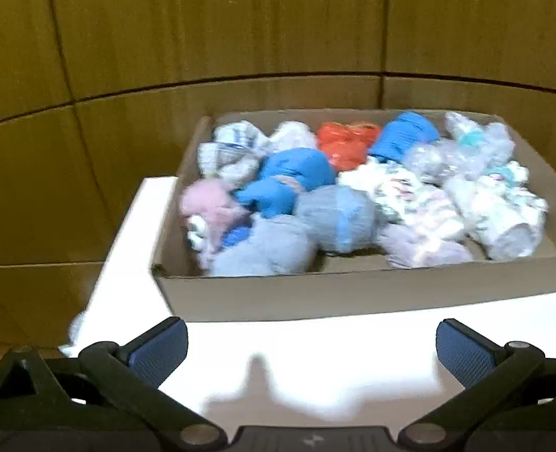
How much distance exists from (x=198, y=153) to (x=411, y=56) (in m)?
0.205

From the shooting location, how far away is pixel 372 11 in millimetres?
280

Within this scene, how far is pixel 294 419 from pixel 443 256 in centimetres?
12.4

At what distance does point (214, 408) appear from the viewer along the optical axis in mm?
171

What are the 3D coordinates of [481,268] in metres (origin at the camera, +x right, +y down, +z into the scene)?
(0.106, 0.023, 0.180)

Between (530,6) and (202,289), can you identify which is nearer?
(202,289)

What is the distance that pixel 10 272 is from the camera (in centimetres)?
47.1

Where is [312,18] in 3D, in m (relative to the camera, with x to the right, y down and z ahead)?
(0.026, -0.174, 0.286)

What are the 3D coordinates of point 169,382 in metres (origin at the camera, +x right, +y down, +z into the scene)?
(-0.058, 0.081, 0.183)

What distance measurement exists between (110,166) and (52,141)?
0.245 ft

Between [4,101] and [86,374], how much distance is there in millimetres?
391

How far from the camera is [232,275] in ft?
0.592

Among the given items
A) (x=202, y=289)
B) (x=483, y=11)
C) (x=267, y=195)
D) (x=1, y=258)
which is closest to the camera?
(x=202, y=289)

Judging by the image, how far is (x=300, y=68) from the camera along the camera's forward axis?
0.316 meters

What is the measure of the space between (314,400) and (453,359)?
89 millimetres

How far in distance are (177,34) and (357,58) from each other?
159mm

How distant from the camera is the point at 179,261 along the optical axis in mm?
217

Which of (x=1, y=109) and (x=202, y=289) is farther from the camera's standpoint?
(x=1, y=109)

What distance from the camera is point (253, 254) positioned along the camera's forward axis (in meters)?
0.204

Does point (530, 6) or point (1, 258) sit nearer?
point (530, 6)

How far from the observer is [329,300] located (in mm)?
194

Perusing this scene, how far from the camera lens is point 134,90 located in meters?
0.324

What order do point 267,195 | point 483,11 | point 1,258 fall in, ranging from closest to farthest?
point 267,195, point 483,11, point 1,258
